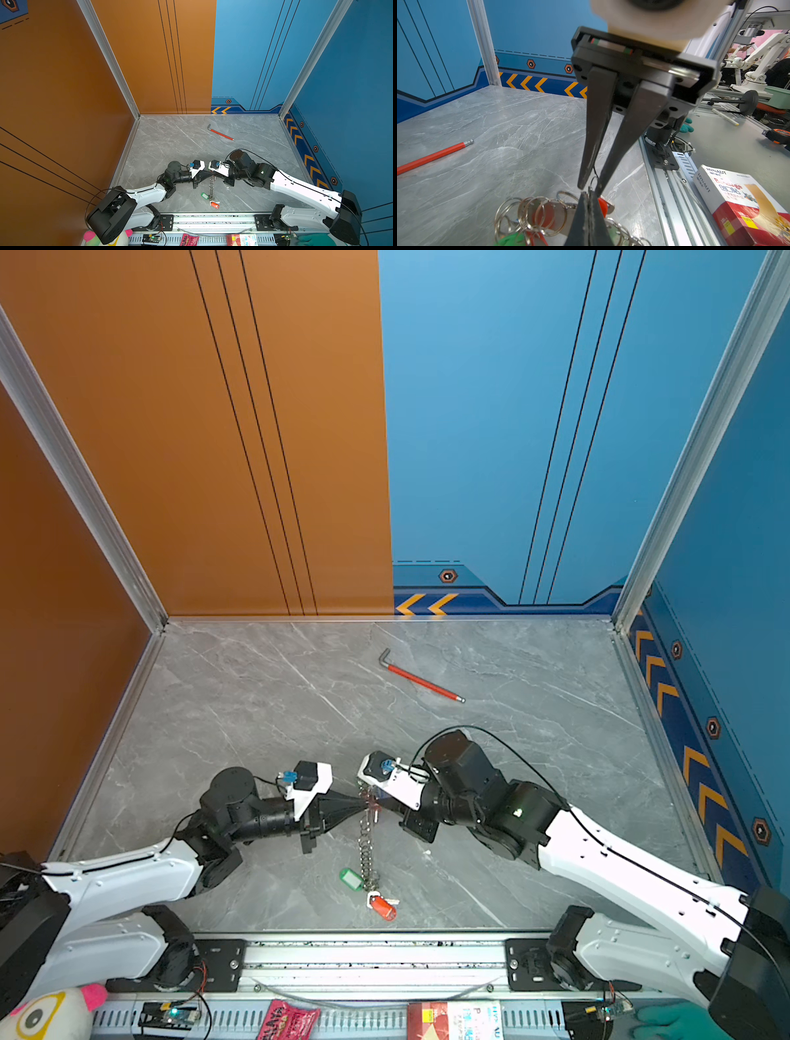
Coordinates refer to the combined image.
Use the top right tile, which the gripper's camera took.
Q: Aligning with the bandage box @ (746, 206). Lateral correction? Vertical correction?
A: It needs 10.5 in right and 5.4 in down.
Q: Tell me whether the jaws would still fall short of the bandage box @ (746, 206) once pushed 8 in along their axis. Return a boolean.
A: false
